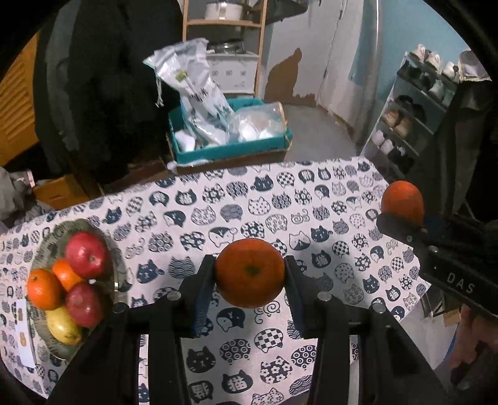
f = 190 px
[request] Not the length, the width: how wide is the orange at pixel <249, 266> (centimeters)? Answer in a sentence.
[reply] The width across the orange at pixel <249, 266> works out to 3.8 centimeters.
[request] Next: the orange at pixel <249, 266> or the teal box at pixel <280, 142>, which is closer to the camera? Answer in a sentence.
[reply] The orange at pixel <249, 266> and the teal box at pixel <280, 142> differ in depth, and the closer of them is the orange.
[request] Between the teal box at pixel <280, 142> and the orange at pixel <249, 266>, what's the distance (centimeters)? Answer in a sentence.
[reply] As the crow flies, the teal box at pixel <280, 142> to the orange at pixel <249, 266> is 51.0 centimeters.
